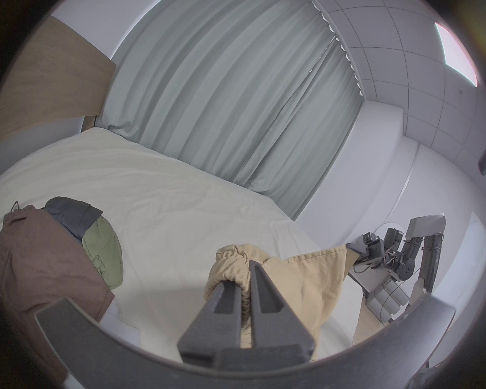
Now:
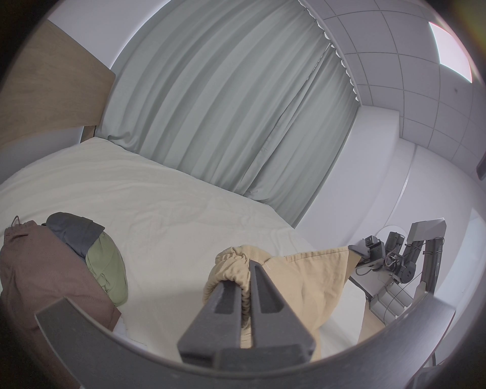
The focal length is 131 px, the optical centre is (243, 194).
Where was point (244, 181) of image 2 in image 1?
[244, 172]
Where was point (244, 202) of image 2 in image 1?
[244, 193]
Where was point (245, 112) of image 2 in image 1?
[246, 102]
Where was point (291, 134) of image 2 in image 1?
[293, 126]
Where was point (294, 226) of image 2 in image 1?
[294, 219]
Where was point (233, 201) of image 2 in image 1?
[233, 191]
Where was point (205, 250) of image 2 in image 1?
[203, 237]
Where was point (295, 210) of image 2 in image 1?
[295, 203]
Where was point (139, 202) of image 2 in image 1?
[138, 189]
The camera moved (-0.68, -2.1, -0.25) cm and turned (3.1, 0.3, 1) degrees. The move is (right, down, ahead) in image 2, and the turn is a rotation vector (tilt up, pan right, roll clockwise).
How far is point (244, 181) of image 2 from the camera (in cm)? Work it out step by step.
In image 1: (244, 172)
Lens distortion: small
Without the rotation = (244, 172) rotated by (-3.1, -0.3, -1) degrees = (243, 179)
Parallax in y = 179 - 181 = -2 px, too small to triangulate
Estimated depth ~ 138.8 cm
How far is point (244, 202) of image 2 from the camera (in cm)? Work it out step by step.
In image 1: (244, 193)
Lens distortion: small
Without the rotation = (244, 193) rotated by (-3.1, -0.3, -1) degrees = (243, 200)
Parallax in y = 200 - 202 = -2 px, too small to triangulate
Estimated depth ~ 124.0 cm
